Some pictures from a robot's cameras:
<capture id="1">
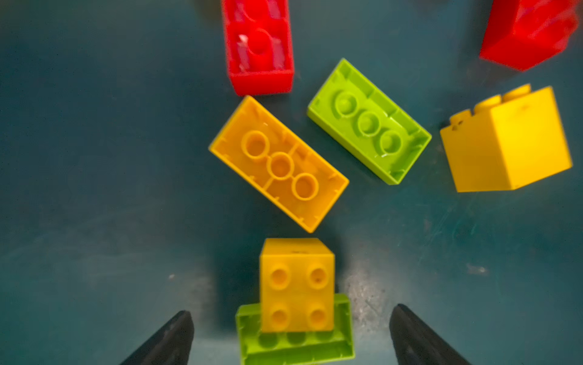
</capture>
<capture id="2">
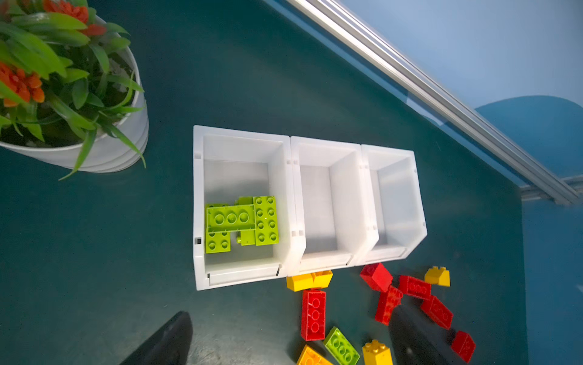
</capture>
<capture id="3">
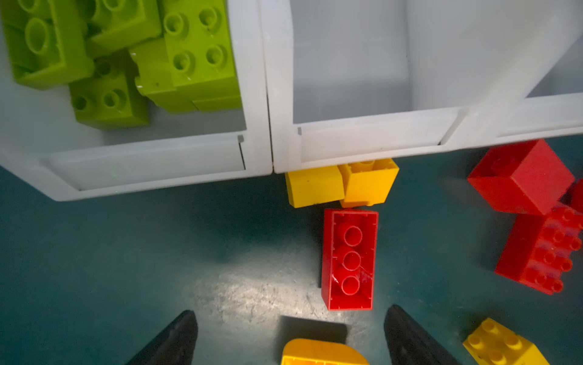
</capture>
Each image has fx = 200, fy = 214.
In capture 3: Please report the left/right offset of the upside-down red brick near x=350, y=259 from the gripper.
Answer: 1.8 in to the right
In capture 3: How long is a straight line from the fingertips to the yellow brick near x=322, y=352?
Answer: 3.1 in
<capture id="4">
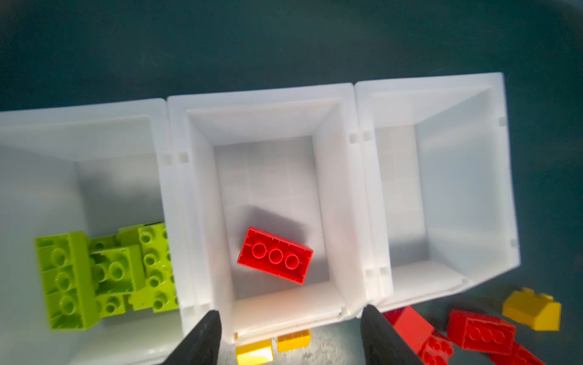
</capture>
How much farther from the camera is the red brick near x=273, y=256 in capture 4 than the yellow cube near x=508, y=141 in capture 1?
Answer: 3.3 in
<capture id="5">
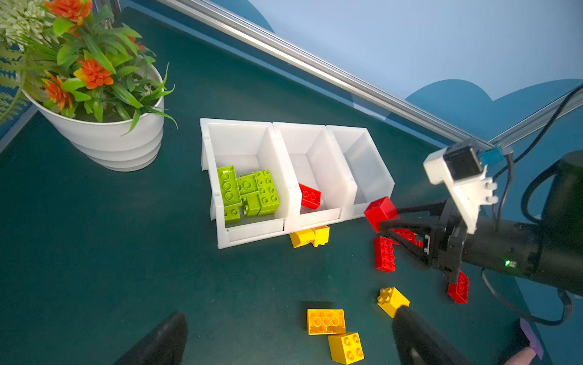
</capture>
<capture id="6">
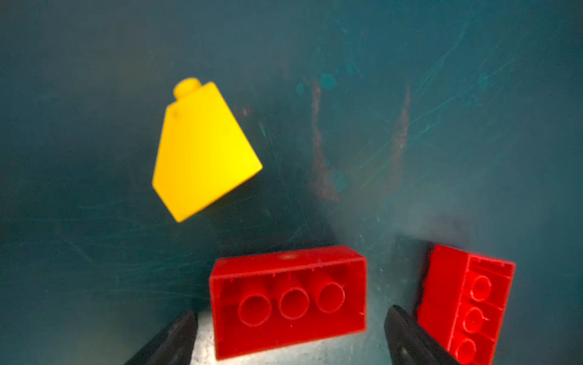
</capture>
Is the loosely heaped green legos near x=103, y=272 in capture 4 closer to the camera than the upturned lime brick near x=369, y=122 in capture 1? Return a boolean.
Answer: False
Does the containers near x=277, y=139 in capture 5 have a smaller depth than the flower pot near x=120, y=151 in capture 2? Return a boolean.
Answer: False
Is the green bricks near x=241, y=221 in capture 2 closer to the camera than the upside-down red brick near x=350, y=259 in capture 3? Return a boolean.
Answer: False
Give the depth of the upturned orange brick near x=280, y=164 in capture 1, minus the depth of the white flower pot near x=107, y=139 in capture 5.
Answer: -5.1 in
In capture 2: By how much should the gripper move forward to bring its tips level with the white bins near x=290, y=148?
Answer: 8.3 in
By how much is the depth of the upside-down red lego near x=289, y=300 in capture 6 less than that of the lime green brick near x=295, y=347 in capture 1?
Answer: 1.1 in
